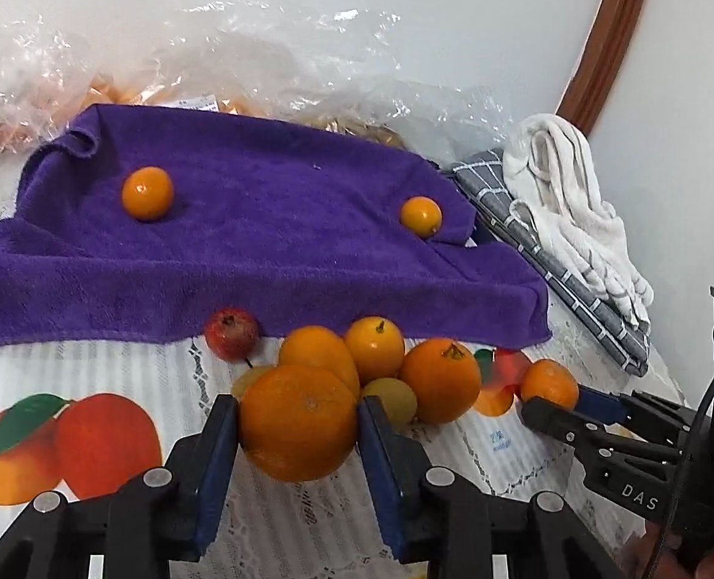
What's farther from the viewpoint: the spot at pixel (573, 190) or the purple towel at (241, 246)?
The spot at pixel (573, 190)
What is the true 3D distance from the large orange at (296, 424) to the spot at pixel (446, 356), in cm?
9.1 cm
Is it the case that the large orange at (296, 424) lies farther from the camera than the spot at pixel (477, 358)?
No
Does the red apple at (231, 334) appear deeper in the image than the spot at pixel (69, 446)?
Yes
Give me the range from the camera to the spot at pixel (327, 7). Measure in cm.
32.0 cm
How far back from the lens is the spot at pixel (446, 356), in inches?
6.7 in
